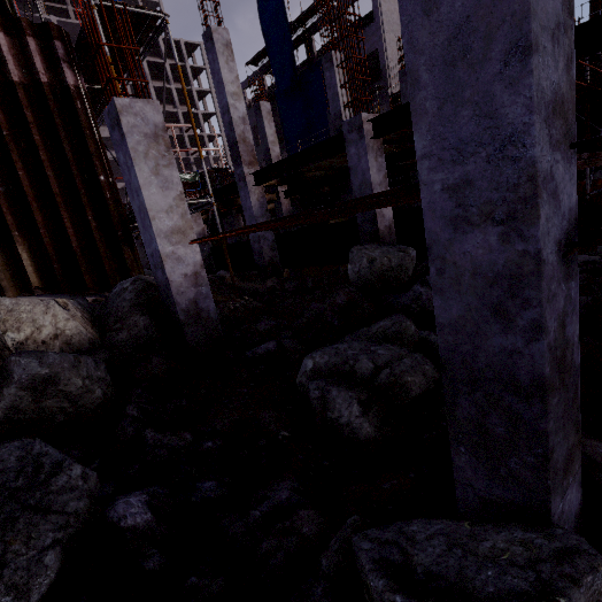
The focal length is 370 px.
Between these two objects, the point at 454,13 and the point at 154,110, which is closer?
the point at 454,13

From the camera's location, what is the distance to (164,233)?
559 centimetres

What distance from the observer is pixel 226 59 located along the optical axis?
38.3 ft

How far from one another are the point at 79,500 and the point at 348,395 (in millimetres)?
2375

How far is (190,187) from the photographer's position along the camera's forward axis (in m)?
36.2

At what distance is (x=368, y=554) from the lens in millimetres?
1884

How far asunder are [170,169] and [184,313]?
2124 mm

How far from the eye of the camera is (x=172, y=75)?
245 feet

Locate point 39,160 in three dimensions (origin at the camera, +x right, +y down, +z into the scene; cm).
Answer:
(-570, -305, 860)

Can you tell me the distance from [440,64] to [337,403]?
2936 millimetres

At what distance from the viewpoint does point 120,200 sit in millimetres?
9803

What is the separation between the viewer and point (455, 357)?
2204 millimetres

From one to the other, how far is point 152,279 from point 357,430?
483 cm

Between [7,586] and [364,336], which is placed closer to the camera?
[7,586]

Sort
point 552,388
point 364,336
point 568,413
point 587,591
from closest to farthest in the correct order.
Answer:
point 587,591 < point 552,388 < point 568,413 < point 364,336

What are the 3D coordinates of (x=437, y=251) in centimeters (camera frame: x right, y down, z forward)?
(80, -29, 212)

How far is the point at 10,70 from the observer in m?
8.28

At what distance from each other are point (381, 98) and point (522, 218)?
33.7 m

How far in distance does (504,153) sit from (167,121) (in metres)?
83.8

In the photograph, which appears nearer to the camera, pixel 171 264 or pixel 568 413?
pixel 568 413

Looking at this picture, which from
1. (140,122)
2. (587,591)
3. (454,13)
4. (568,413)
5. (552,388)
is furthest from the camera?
(140,122)

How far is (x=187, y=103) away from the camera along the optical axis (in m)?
9.14

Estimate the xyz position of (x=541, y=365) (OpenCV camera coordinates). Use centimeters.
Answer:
(125, 34, 182)
